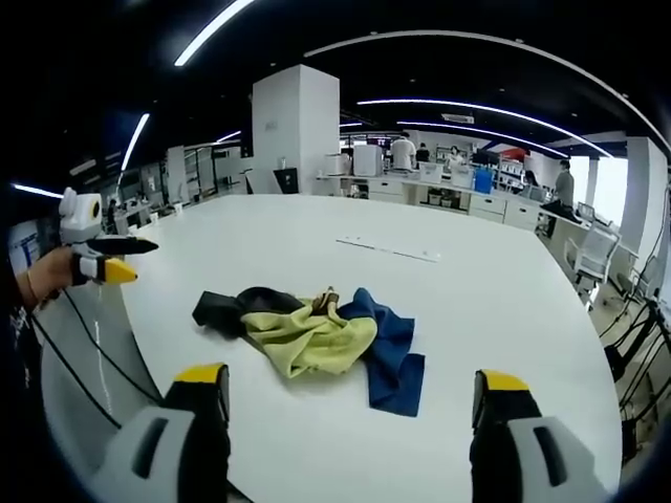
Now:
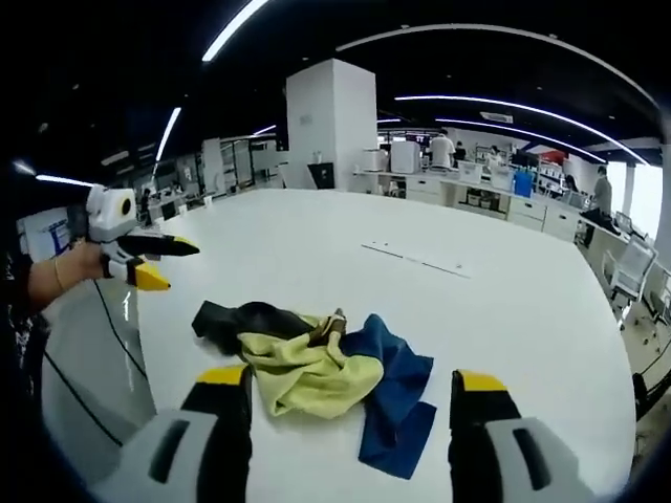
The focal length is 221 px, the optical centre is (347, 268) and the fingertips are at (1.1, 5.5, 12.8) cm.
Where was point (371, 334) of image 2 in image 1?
[362, 303]
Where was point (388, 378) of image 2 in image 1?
[380, 337]
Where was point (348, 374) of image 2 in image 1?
[351, 329]
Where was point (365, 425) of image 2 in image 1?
[368, 376]
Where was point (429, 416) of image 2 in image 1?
[419, 363]
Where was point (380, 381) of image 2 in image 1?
[374, 339]
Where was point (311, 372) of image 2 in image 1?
[320, 332]
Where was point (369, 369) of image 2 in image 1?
[366, 325]
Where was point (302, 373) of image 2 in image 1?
[312, 334]
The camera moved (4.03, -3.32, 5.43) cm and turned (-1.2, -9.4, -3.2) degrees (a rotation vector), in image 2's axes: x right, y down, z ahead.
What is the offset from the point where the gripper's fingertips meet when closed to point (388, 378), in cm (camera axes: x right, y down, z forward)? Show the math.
Same point in image 1: (380, 337)
Lens distortion: too large to triangulate
Depth ≈ 22.2 cm
Right of the camera ≈ 4.6 cm
Down from the camera ≈ 12.4 cm
Offset = (right, down, depth) - fingertips = (4.6, 12.4, 22.2) - (1.1, 5.5, 12.8) = (3.5, 6.9, 9.4) cm
Between the fingers? no
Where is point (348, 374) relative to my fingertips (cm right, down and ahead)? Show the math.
Same point in image 1: (351, 329)
Lens distortion: too large to triangulate
Depth ≈ 19.3 cm
Right of the camera ≈ 0.1 cm
Down from the camera ≈ 10.2 cm
Offset = (right, down, depth) - fingertips = (0.1, 10.2, 19.3) - (1.1, 5.5, 12.8) = (-1.0, 4.7, 6.5) cm
Between the fingers? no
